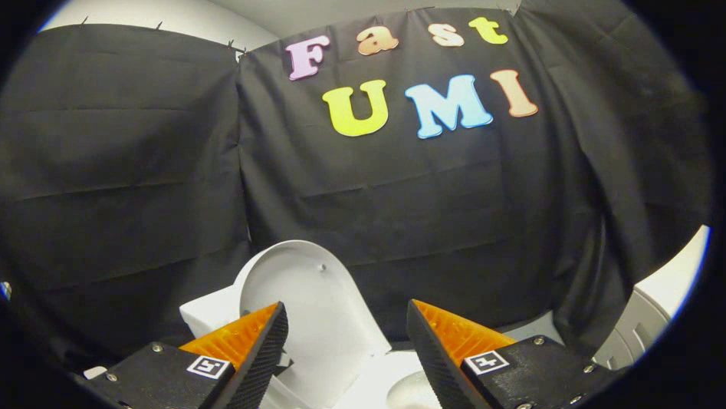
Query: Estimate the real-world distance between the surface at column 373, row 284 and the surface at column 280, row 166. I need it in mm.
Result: The distance is about 763 millimetres.
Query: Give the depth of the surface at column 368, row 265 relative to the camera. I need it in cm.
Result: Looks like 109.0 centimetres.
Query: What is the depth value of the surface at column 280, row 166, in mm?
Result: That's 1138 millimetres.
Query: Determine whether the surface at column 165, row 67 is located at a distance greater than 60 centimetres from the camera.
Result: Yes
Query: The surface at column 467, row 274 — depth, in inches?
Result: Roughly 39.6 inches from the viewpoint.
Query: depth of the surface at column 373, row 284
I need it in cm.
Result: Somewhere near 108.5 centimetres.
